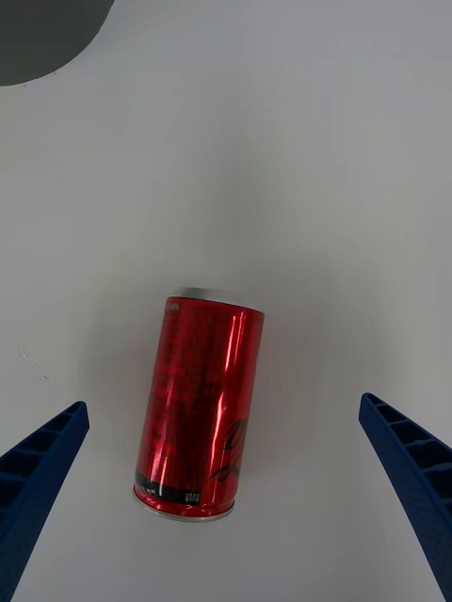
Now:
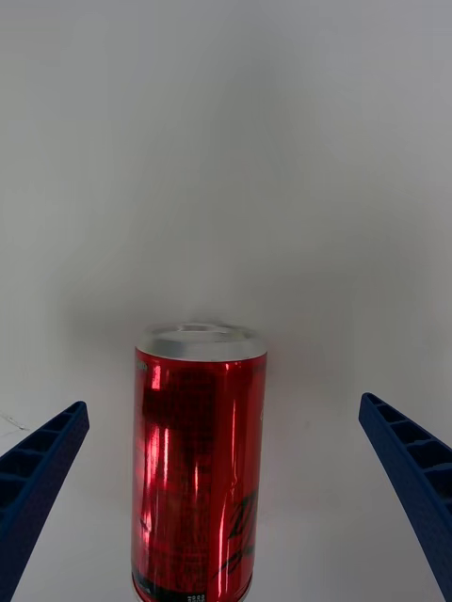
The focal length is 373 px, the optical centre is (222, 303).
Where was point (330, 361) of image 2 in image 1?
[307, 341]
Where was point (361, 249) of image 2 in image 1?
[334, 260]
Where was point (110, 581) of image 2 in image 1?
[97, 530]
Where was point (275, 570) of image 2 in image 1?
[249, 525]
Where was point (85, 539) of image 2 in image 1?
[81, 486]
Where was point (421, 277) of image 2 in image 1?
[376, 283]
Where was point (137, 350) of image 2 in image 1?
[170, 298]
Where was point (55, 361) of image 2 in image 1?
[86, 322]
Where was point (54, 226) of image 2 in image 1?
[107, 218]
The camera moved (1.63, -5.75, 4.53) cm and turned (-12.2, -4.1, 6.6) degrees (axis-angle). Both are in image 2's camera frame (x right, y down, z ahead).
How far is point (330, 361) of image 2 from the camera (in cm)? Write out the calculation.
In image 1: (307, 341)
Lens distortion: small
Without the rotation = (307, 341) rotated by (12.2, 4.1, -6.6) degrees = (335, 250)
Disparity in y = 250 − 361 = -111 px
Pixels from centre = 250 − 303 = -53 px
Depth = (focal length × move down − pixels from centre × move ahead) / disparity = (373 × (-5.75) − (-53) × 4.53) / (-111) = (-2144.75 − (-240.09)) / (-111) = -1904.66 / (-111) = 17.2 cm
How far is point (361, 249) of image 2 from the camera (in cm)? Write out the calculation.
In image 1: (334, 260)
Lens distortion: small
Without the rotation = (334, 260) rotated by (12.2, 4.1, -6.6) degrees = (360, 159)
Disparity in y = 159 − 249 = -90 px
Pixels from centre = 159 − 303 = -144 px
Depth = (focal length × move down − pixels from centre × move ahead) / disparity = (373 × (-5.75) − (-144) × 4.53) / (-90) = (-2144.75 − (-652.32)) / (-90) = -1492.43 / (-90) = 16.6 cm
